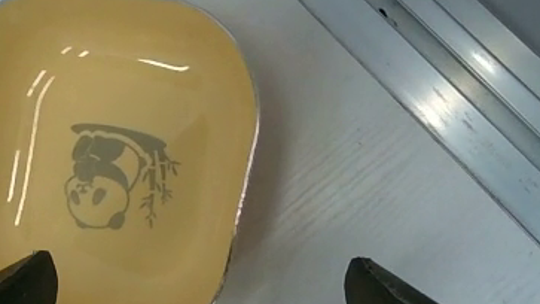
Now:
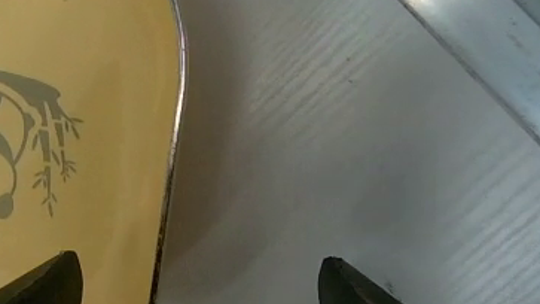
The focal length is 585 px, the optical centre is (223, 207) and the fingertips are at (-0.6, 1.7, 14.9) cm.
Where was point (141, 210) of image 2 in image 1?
[216, 225]
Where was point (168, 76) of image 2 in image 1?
[245, 136]
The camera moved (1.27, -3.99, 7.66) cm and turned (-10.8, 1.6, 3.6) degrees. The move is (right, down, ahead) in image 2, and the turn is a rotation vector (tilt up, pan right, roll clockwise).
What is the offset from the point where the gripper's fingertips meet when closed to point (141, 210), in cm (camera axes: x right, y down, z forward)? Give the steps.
Match in image 1: (216, 225)
Lens distortion: small
Without the rotation = (216, 225) rotated by (10.8, -1.6, -3.6) degrees = (197, 115)
Parallax in y = 115 - 210 = -95 px
Pixels from centre = 115 - 207 = -92 px
Depth = (focal length * move down - pixels from centre * move ahead) / parallax = (585 * (-3.99) - (-92) * 7.66) / (-95) = (-2334.15 - (-704.72)) / (-95) = -1629.43 / (-95) = 17.2 cm
Right of the camera = (x - centre x) * depth / focal length = (141 - 223) * 17.2 / 585 = -2.4 cm
Down from the camera = (y - centre y) * depth / focal length = (210 - 207) * 17.2 / 585 = 0.1 cm
Offset = (right, down, depth) - fingertips = (-2.4, 0.1, 17.2) - (-0.6, 1.7, 14.9) = (-1.8, -1.6, 2.3) cm
Between the fingers? no
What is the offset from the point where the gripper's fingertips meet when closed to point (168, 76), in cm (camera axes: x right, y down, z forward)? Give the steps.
Match in image 1: (245, 136)
Lens distortion: small
Without the rotation = (245, 136) rotated by (10.8, -1.6, -3.6) degrees = (221, 19)
Parallax in y = 19 - 76 = -57 px
Pixels from centre = 19 - 207 = -188 px
Depth = (focal length * move down - pixels from centre * move ahead) / parallax = (585 * (-3.99) - (-188) * 7.66) / (-57) = (-2334.15 - (-1440.08)) / (-57) = -894.07 / (-57) = 15.7 cm
Right of the camera = (x - centre x) * depth / focal length = (168 - 223) * 15.7 / 585 = -1.5 cm
Down from the camera = (y - centre y) * depth / focal length = (76 - 207) * 15.7 / 585 = -3.5 cm
Offset = (right, down, depth) - fingertips = (-1.5, -3.5, 15.7) - (-0.6, 1.7, 14.9) = (-0.9, -5.2, 0.8) cm
Between the fingers? no
